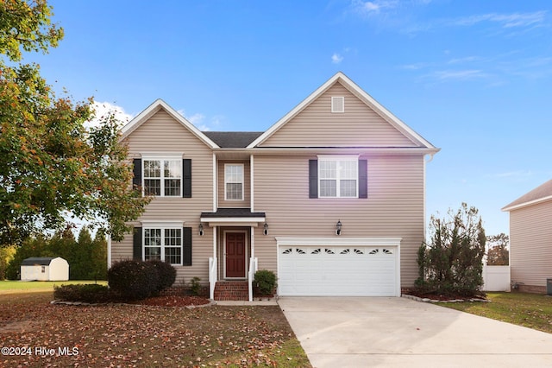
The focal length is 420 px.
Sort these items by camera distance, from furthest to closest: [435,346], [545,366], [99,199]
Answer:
[99,199] → [435,346] → [545,366]

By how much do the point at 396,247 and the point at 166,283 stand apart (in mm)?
9314

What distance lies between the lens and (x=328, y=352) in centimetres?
802

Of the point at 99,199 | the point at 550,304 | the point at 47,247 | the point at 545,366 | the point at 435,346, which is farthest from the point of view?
the point at 47,247

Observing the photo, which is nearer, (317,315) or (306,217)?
(317,315)

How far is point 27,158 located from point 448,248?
47.4ft

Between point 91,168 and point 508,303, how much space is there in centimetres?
1535

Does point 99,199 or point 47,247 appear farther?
point 47,247

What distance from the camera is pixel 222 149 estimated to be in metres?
17.3

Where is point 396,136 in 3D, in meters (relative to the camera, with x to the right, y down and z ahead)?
(5.08, -1.98, 17.91)

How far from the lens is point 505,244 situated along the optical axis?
38.8 metres

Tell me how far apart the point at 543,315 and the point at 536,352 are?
226 inches

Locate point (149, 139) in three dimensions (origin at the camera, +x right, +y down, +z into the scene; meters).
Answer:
(-5.21, -1.83, 17.48)

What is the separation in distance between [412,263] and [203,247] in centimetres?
862

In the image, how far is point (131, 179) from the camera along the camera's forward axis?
15688mm

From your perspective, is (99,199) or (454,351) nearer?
(454,351)

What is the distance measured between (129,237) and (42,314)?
5085 mm

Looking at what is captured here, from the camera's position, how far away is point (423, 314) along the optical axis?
12.6m

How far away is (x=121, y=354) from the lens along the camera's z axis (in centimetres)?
776

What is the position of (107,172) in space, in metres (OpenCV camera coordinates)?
(-5.49, -0.38, 13.82)

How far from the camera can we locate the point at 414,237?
17.6m

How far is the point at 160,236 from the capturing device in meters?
17.2

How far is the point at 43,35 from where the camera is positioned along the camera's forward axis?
1280 centimetres
